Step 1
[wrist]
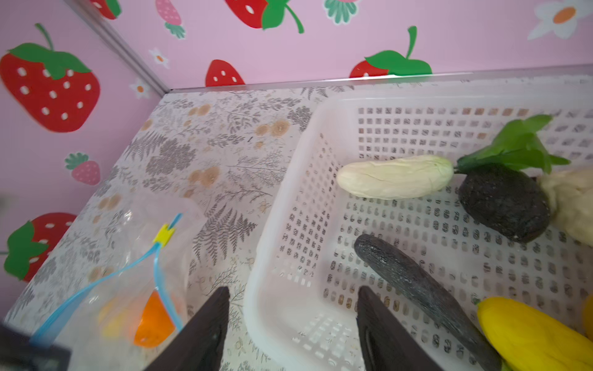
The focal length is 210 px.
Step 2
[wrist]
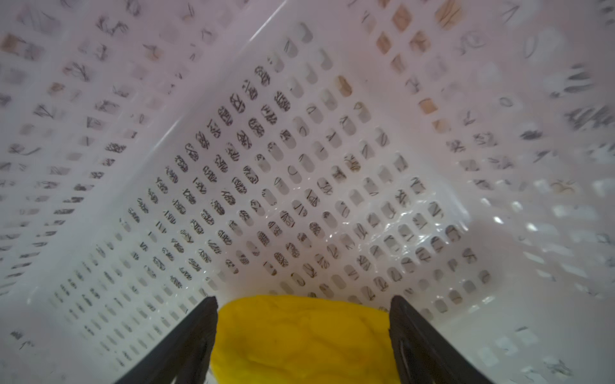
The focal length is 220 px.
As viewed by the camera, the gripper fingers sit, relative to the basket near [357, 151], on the left.
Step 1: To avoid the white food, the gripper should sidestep left.
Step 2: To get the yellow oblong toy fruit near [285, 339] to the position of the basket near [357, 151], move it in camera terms 3.8 centimetres to the right, 8.4 centimetres up and 1.8 centimetres forward.
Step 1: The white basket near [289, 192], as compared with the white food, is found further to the left in the image.
